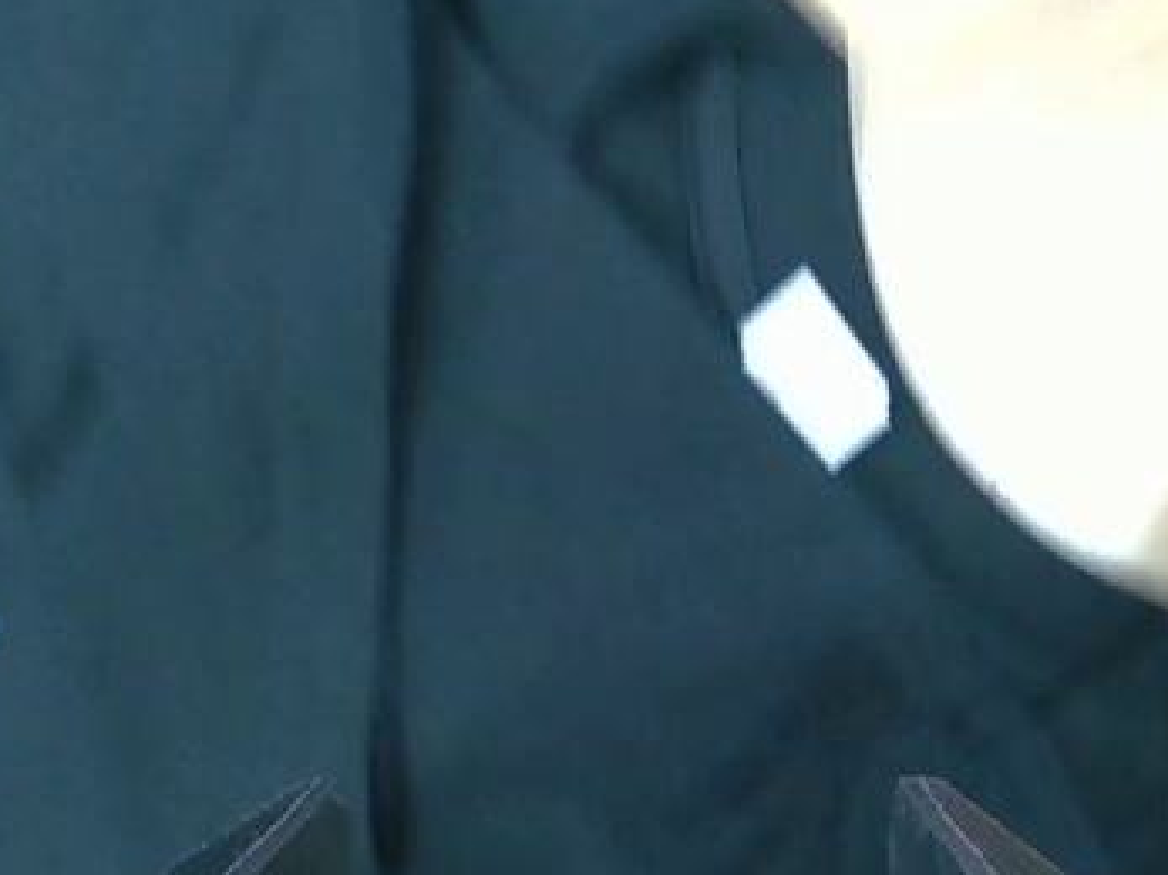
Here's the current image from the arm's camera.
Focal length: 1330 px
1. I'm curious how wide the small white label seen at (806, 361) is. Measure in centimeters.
For the small white label seen at (806, 361), the width is 1.9 cm.
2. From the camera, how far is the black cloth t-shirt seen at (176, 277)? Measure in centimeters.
Along the camera's viewing axis, the black cloth t-shirt seen at (176, 277) is 25.2 cm out.
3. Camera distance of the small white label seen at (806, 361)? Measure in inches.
The depth of the small white label seen at (806, 361) is 9.4 in.
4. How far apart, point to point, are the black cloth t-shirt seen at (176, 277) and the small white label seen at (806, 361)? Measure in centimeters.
From the black cloth t-shirt seen at (176, 277) to the small white label seen at (806, 361) it is 12.1 cm.
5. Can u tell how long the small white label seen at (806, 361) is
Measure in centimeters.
End to end, the small white label seen at (806, 361) spans about 3.2 cm.
